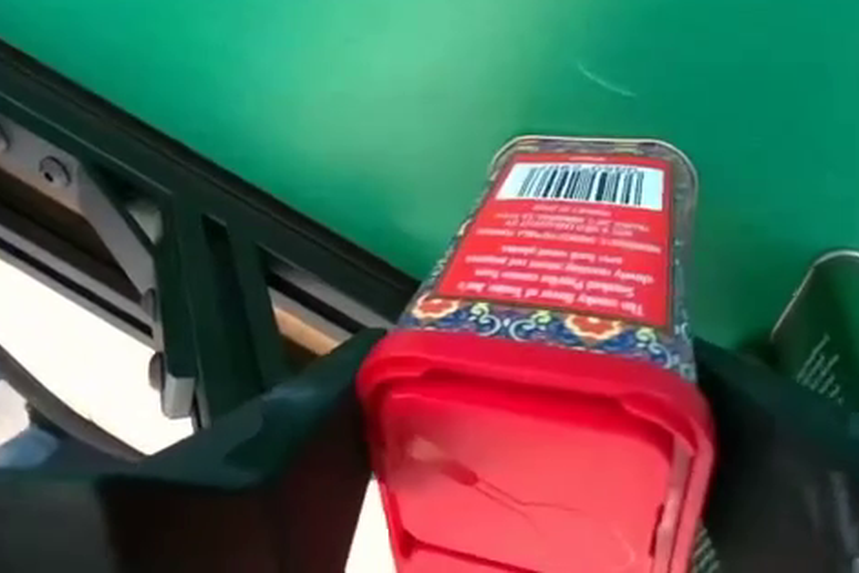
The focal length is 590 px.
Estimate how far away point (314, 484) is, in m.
0.07
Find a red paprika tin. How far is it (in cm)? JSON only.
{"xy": [542, 437], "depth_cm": 7.5}
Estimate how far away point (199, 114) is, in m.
0.17
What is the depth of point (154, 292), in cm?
15.0
